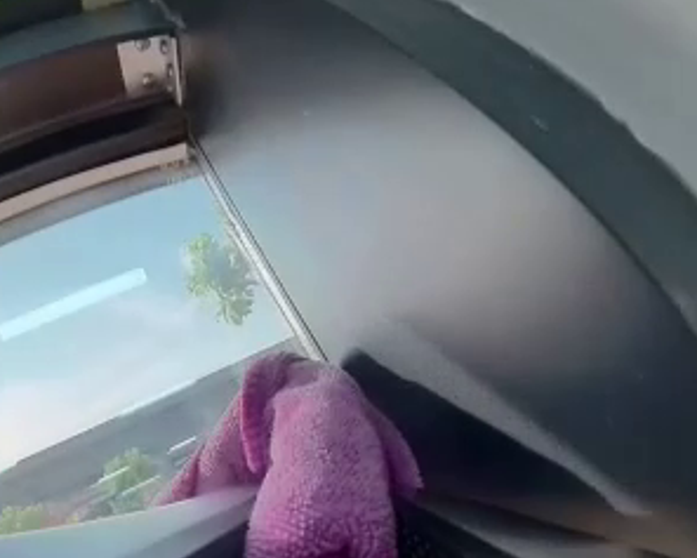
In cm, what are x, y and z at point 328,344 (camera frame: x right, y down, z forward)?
(-0.8, 2.6, 13.8)

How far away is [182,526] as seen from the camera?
0.210 ft

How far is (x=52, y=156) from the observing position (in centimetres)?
17.0

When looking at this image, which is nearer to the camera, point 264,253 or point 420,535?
point 420,535

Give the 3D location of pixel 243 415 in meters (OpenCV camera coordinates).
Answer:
(-0.032, 0.042, 0.103)

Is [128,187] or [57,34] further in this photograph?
[128,187]

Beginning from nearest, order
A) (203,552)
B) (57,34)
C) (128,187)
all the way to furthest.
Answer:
(203,552) < (57,34) < (128,187)

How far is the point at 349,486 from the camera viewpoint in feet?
0.25

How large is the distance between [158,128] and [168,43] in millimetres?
51

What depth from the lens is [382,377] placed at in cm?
11.2

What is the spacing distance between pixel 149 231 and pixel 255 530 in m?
0.19

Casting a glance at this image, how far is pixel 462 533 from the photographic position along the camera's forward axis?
0.07 m

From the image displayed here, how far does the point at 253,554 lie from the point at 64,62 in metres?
0.24

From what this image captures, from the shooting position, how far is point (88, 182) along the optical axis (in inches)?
7.46

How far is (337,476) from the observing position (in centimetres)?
7.8

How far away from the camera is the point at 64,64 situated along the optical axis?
0.490 feet

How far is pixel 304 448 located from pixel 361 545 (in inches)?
1.07

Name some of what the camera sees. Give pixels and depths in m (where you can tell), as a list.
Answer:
- glass (15, 354)
- cloth (321, 547): 0.067 m
